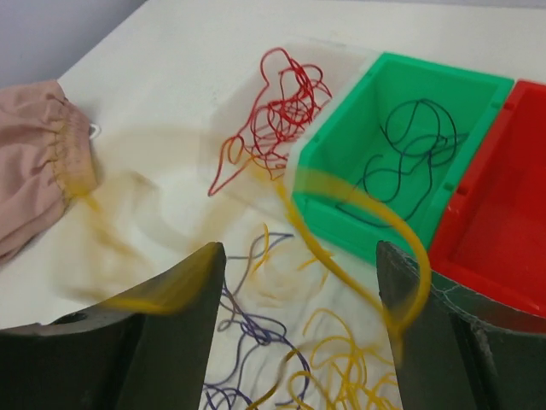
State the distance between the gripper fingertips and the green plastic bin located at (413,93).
26.3 cm in a straight line.
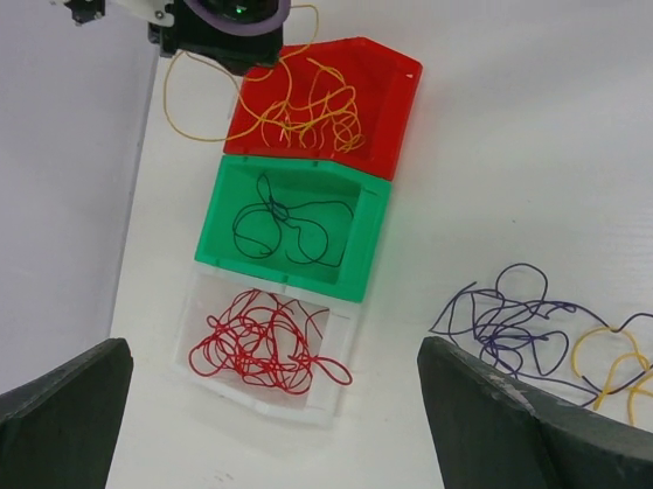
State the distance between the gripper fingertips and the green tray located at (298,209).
43.0 cm in a straight line.
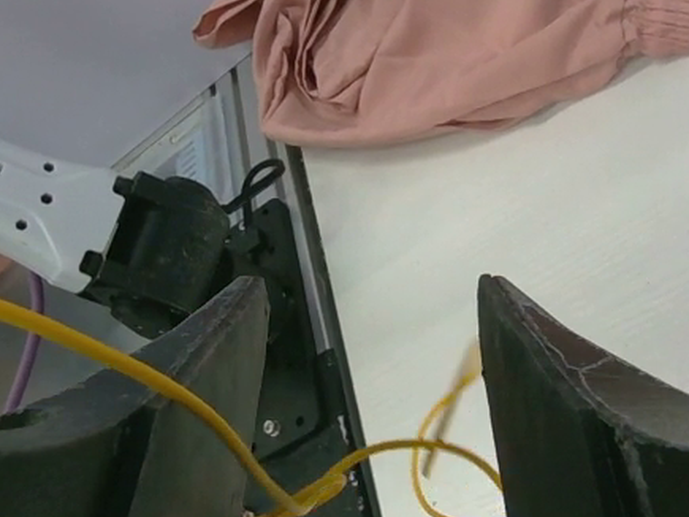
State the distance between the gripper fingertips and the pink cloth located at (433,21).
36.1 cm in a straight line.
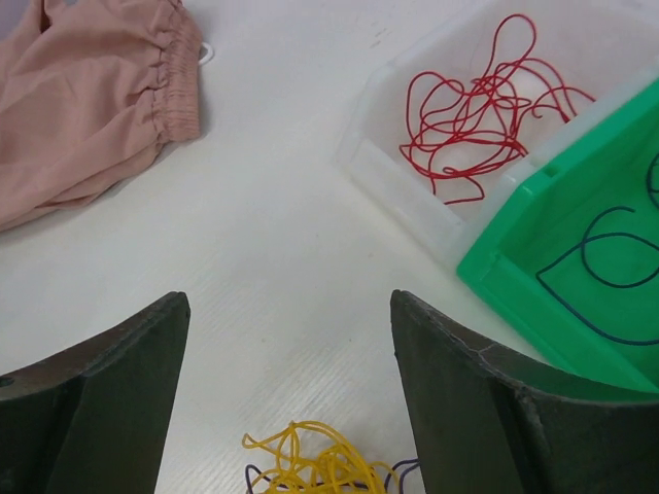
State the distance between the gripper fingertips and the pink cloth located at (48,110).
37.4 cm in a straight line.
